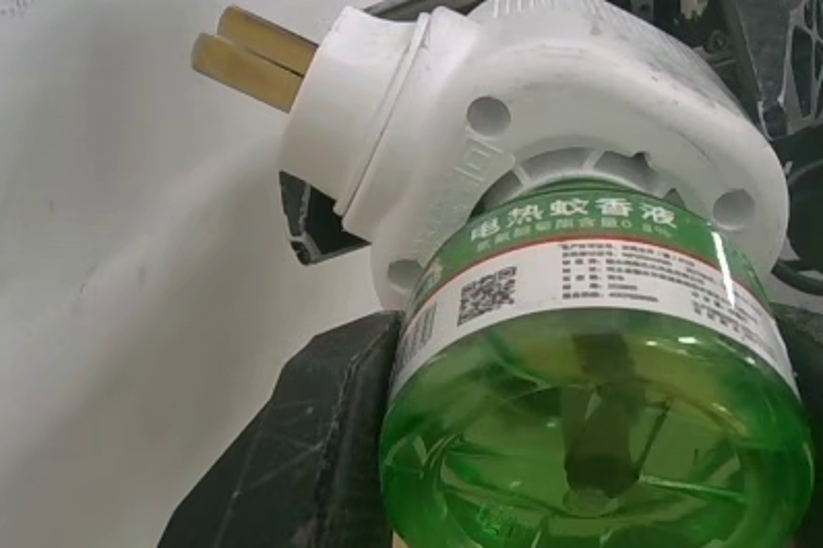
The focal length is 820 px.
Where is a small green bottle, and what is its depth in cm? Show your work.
Location: (598, 443)
Edges: (391, 398), (797, 398)
Size in pixels = 797 - 391 = 406 px
Real size: about 3.7 cm
Depth = focal length * real size / size in pixels = 820 * 3.7 / 406 = 7.5 cm
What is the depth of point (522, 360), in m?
0.072
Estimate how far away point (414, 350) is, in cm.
7.9
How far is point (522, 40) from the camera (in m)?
0.107
